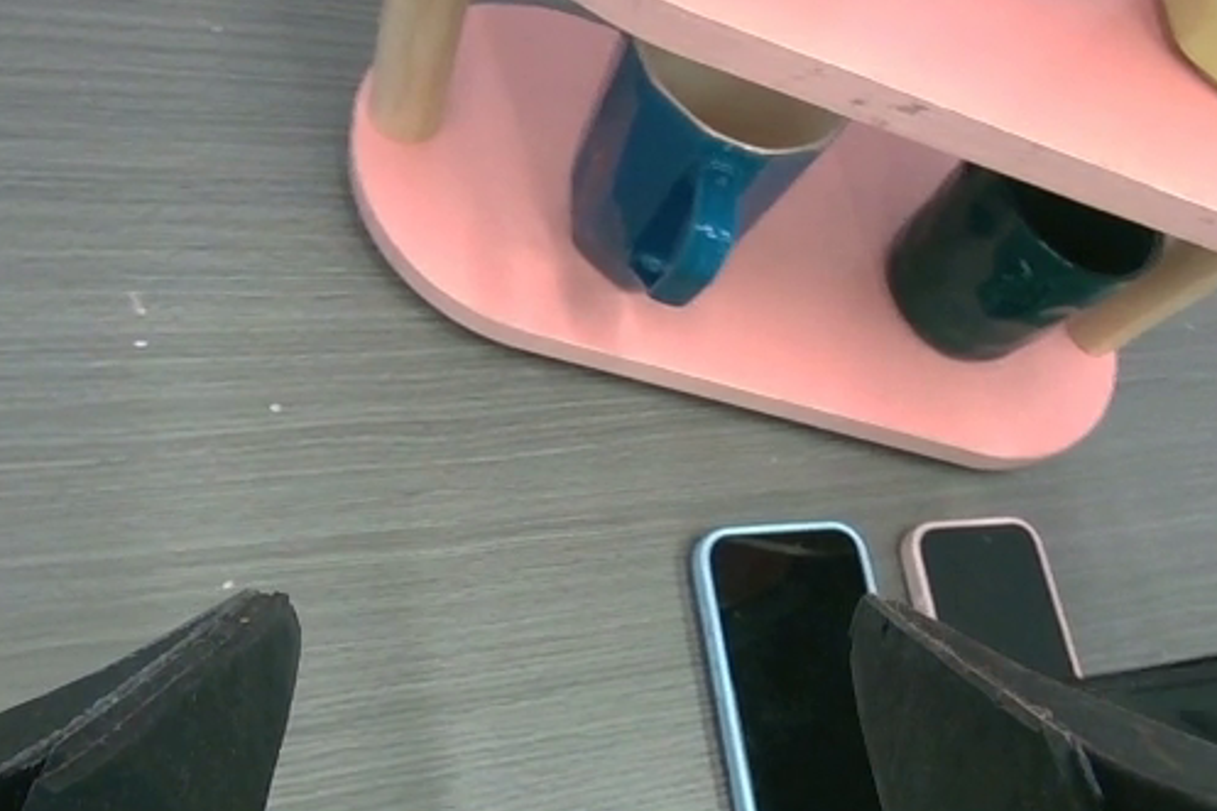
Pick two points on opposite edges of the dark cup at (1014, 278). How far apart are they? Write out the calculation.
Physical size ≈ 8.9 cm
Edge pixels: (898, 237), (1087, 305)
Size in pixels = √((1087 - 898)² + (305 - 237)²) = 201 px
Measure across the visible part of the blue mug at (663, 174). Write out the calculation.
Physical size ≈ 7.2 cm
Edge pixels: (583, 142), (761, 213)
Size in pixels = √((761 - 583)² + (213 - 142)²) = 192 px
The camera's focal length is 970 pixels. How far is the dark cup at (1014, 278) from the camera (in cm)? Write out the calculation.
Distance from the camera = focal length × physical size / size in pixels = 970 × 8.9 / 201 = 43.0 cm
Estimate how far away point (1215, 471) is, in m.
0.53
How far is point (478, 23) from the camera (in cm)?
43.6
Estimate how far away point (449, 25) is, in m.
0.35
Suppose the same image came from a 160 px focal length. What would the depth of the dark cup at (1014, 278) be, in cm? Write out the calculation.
Distance from the camera = focal length × physical size / size in pixels = 160 × 8.9 / 201 = 7.1 cm
